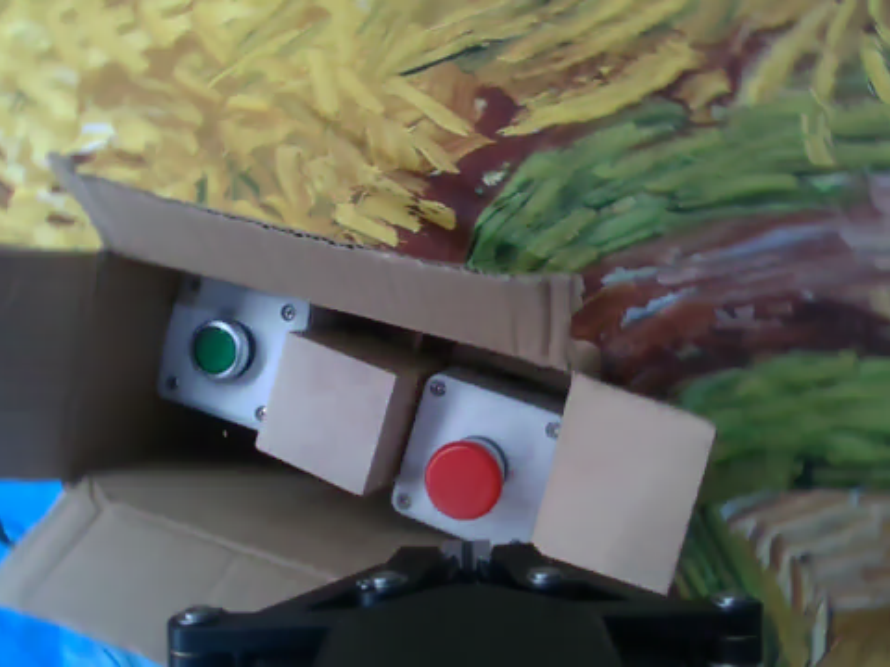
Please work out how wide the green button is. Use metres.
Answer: roughly 0.021 meters
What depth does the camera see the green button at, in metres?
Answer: roughly 0.347 meters
